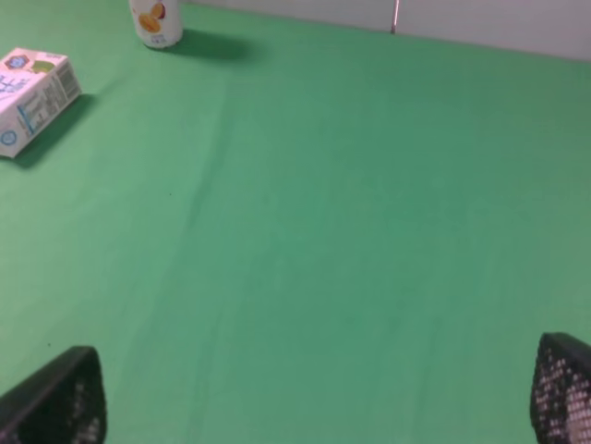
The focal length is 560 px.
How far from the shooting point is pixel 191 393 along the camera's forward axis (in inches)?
15.02

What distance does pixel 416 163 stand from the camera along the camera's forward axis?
0.536m

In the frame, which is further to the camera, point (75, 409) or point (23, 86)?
point (23, 86)

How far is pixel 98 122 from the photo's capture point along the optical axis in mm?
565

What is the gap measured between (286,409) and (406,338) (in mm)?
102

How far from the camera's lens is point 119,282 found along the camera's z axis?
0.439 metres

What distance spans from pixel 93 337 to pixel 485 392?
0.909ft

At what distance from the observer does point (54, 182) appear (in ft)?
1.667

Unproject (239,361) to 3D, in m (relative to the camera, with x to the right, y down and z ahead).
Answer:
(-0.041, 0.097, 0.397)

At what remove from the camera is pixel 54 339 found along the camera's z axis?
1.333 feet

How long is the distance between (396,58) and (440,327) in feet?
1.166

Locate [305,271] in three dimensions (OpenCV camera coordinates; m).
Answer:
(0.006, 0.039, 0.449)

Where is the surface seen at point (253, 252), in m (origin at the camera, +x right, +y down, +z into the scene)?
(-0.036, 0.025, 0.460)

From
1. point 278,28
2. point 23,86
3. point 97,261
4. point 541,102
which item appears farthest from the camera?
point 278,28

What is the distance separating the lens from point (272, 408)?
376mm

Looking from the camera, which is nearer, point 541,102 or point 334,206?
point 334,206

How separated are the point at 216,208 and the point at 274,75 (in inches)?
8.17

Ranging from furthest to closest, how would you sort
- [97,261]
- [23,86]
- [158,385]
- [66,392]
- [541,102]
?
[541,102]
[23,86]
[97,261]
[158,385]
[66,392]

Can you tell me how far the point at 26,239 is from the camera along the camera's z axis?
0.465 meters

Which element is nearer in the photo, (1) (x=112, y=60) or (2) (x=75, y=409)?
(2) (x=75, y=409)

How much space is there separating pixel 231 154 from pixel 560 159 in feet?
1.031

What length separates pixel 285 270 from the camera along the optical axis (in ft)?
1.473

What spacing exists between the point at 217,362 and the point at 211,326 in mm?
30
